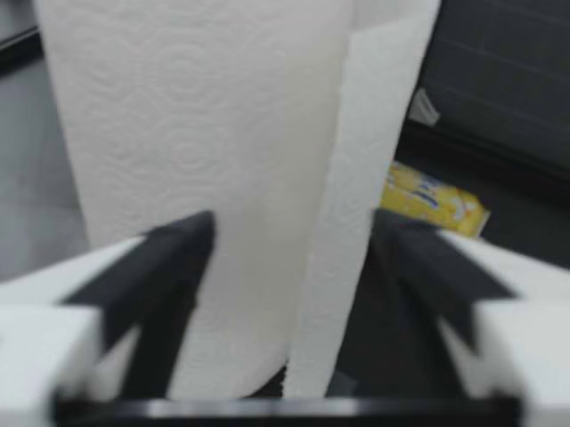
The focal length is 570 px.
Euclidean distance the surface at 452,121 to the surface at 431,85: 1.8 in
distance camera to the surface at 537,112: 22.8 in
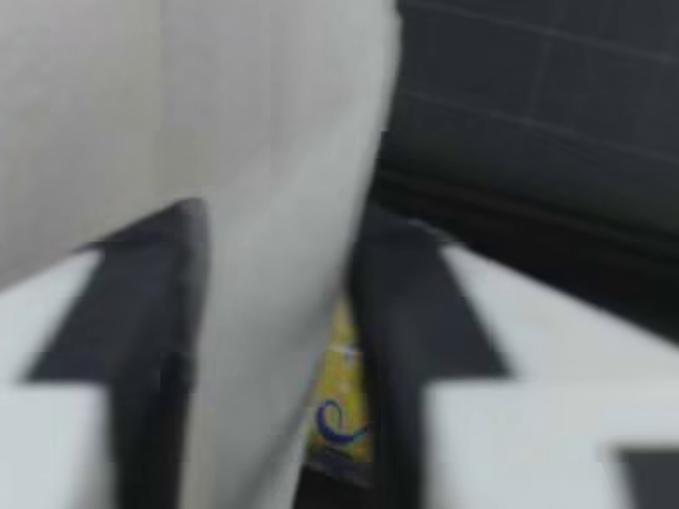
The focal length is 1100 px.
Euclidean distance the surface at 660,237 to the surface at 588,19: 4.6 in
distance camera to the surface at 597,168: 22.6 in
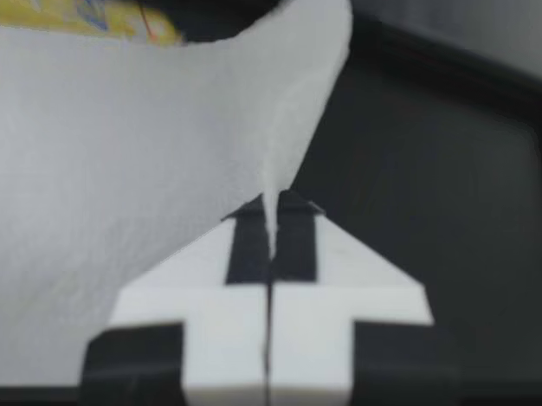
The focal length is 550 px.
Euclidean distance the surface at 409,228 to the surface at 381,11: 9.6 in
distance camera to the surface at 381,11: 19.3 in
